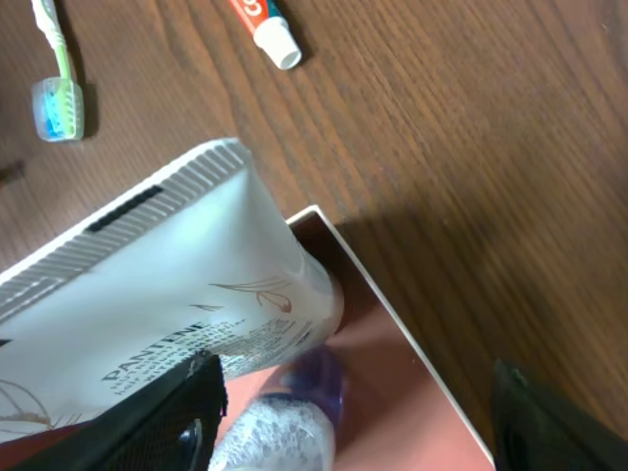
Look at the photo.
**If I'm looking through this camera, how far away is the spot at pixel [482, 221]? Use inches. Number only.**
9.6

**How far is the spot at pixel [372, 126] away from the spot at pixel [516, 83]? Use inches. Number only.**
3.6

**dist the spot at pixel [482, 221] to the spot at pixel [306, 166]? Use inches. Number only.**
4.3

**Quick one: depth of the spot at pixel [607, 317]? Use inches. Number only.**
9.2

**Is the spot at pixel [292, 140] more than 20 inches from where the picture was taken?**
no

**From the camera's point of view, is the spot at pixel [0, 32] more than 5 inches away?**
yes

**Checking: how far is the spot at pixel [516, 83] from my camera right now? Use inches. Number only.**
9.8

